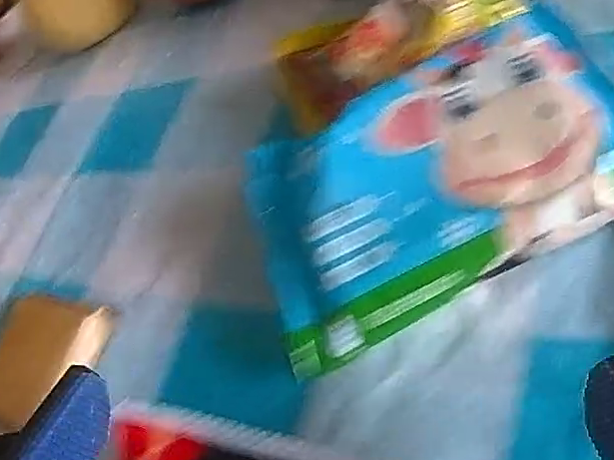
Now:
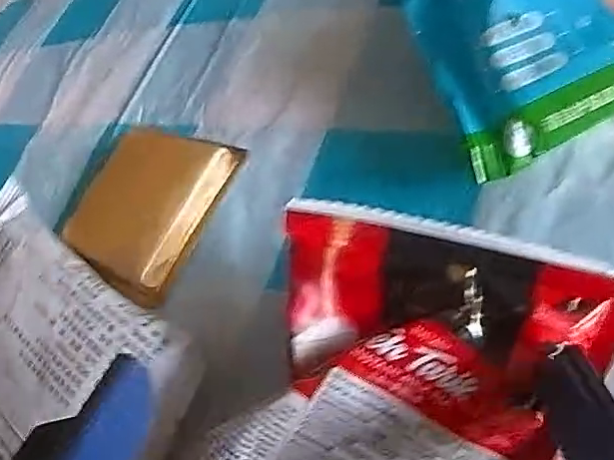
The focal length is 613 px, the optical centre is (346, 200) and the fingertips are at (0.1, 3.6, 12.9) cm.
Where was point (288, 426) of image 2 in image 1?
out of view
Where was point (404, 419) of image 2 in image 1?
out of view
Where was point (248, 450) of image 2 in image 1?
out of view
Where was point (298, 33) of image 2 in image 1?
[177, 193]
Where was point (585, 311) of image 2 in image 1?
out of view
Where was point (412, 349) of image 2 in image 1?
out of view
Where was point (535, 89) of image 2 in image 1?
[358, 285]
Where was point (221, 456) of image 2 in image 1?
out of view
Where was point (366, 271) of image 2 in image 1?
out of view
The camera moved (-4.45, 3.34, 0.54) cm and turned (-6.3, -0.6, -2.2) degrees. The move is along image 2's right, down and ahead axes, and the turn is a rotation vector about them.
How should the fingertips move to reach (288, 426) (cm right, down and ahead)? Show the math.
Match in image 1: out of view, so can't triangulate
Depth by eye ≈ 12.3 cm
Right of the camera ≈ -1.2 cm
Down from the camera ≈ 4.8 cm
Offset = (right, down, depth) - fingertips = (-1.2, 4.8, 12.3) - (0.1, 3.6, 12.9) = (-1.3, 1.2, -0.6) cm
Is that point where the fingertips would close? yes
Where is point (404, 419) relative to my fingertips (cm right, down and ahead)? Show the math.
Match in image 1: out of view, so can't triangulate
Depth by eye ≈ 12.2 cm
Right of the camera ≈ 1.2 cm
Down from the camera ≈ 4.6 cm
Offset = (right, down, depth) - fingertips = (1.2, 4.6, 12.2) - (0.1, 3.6, 12.9) = (1.1, 1.0, -0.7) cm
Is that point where the fingertips would close? yes
